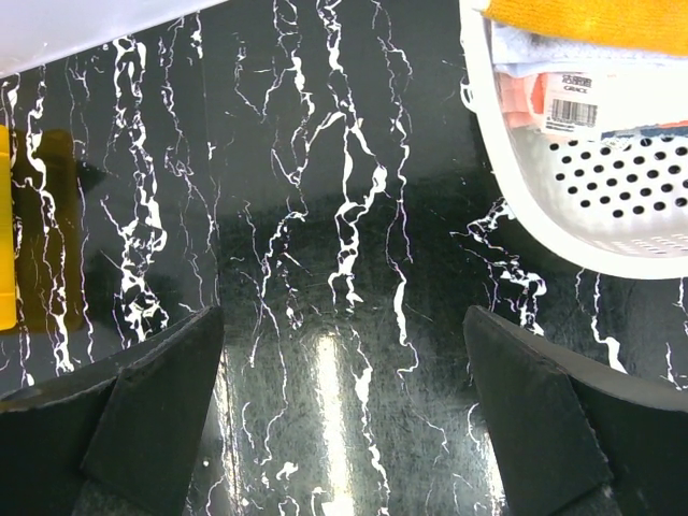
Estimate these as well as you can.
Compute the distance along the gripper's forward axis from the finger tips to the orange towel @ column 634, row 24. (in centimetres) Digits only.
12
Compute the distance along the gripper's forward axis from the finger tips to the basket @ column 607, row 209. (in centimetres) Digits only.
12
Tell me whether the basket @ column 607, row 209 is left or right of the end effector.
right
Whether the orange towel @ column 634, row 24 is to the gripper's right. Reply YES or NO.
YES
